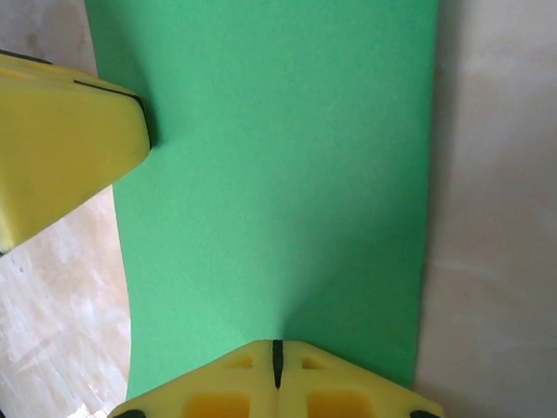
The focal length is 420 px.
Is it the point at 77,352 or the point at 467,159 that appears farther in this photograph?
the point at 77,352

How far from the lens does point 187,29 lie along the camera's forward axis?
8.7 centimetres

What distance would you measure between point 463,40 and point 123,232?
0.11 m

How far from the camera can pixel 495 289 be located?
2.42 inches

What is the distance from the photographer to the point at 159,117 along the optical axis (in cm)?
10.2

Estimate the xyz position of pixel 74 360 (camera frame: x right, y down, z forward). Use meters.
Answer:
(-0.094, 0.070, 0.192)

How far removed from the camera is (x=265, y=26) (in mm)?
74

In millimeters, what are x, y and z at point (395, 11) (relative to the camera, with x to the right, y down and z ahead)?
(16, -28, 59)

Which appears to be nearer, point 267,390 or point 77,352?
point 267,390

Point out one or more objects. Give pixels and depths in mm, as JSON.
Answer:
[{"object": "paper", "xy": [277, 136], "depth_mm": 79}]

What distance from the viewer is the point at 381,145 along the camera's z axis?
66 millimetres

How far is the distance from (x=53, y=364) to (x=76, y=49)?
0.561 ft

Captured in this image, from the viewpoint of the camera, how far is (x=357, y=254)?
7.5 cm

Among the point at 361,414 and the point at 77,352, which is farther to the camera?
the point at 77,352

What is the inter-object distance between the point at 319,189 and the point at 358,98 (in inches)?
0.71

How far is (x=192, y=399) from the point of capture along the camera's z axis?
70mm

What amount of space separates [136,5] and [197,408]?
0.09 m

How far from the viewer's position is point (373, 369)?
0.264 ft
